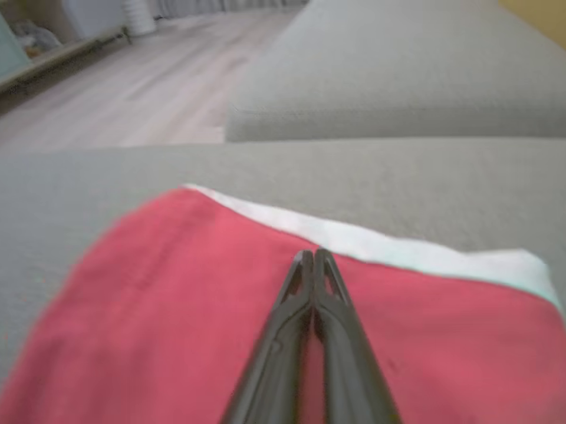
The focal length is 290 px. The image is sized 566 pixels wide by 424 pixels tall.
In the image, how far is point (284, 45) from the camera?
561 mm

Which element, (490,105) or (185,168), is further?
(490,105)

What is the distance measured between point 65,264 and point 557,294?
25.6 cm

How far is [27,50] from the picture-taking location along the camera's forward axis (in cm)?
195.5

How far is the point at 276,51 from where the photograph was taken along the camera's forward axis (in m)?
0.550

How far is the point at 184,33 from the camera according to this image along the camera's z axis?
2639 mm

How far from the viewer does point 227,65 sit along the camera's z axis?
1776 mm

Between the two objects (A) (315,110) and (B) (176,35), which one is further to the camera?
(B) (176,35)

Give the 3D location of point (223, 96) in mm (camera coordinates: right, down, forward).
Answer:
(-269, -528, 1411)

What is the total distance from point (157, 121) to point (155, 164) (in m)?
1.195

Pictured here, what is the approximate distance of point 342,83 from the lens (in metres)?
0.412

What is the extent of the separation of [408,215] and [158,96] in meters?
1.649

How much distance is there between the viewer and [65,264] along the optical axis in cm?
17.8

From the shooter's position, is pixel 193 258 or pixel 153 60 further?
pixel 153 60

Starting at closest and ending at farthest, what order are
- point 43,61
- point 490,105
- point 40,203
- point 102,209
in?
point 102,209, point 40,203, point 490,105, point 43,61

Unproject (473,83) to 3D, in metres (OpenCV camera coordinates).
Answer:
(0.244, -0.165, 0.360)

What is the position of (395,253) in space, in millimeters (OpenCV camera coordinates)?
(51, 19, 128)

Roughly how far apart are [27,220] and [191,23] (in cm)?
331.2

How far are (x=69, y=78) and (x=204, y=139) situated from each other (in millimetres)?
1619

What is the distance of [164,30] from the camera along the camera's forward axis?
286.9 centimetres

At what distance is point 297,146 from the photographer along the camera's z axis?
25.4 centimetres

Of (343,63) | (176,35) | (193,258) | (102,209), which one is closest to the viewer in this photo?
(193,258)

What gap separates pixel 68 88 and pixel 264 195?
228.0 centimetres
